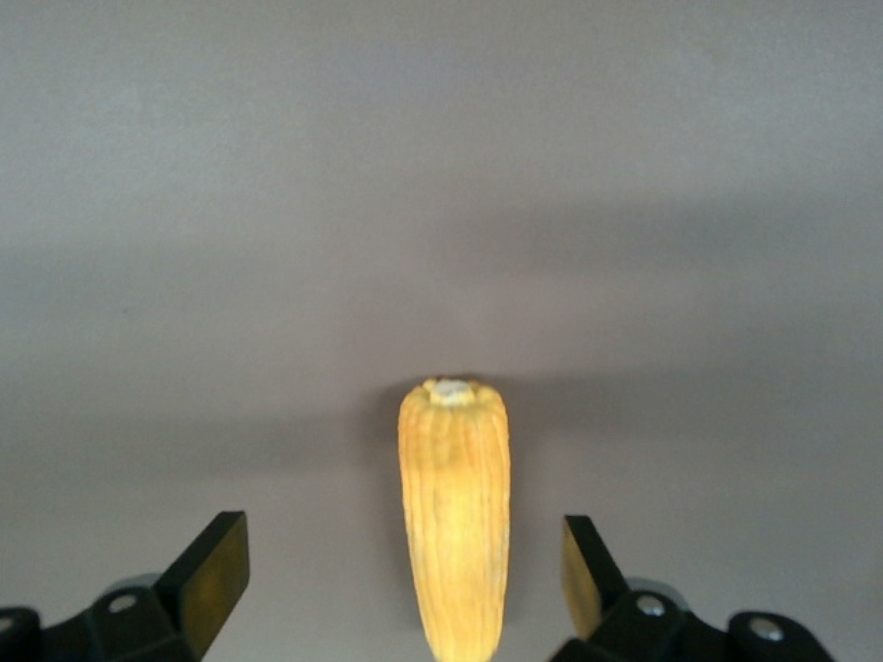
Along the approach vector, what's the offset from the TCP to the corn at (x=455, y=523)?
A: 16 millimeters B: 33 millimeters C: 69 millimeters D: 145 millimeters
C
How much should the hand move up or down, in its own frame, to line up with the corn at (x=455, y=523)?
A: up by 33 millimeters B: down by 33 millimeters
B
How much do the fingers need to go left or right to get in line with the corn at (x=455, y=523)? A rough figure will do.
Right by 16 millimeters
